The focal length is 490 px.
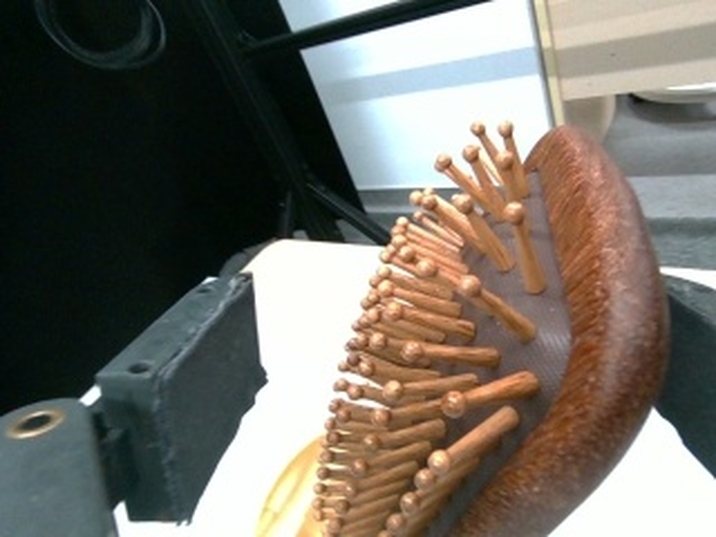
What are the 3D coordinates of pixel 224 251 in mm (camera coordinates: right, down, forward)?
(-402, -51, 1532)

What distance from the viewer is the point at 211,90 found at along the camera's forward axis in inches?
55.47

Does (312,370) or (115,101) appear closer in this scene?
(312,370)

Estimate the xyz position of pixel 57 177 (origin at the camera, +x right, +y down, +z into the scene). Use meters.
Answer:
(-0.701, -0.213, 1.201)

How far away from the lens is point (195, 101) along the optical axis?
1388 mm

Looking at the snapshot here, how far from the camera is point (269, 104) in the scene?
138.5 centimetres

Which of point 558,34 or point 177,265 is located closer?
point 558,34

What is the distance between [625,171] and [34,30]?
157.5cm

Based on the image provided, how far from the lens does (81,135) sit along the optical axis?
1223 mm

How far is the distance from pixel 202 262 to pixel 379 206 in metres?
0.671

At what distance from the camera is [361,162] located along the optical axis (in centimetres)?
173.1

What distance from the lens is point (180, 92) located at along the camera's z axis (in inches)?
53.49

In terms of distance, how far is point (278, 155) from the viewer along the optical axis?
1.428m

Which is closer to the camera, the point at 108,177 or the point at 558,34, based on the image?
the point at 558,34

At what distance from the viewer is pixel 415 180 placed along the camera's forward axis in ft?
5.458

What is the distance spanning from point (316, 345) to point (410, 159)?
1.299 meters

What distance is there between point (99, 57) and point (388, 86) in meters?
0.751
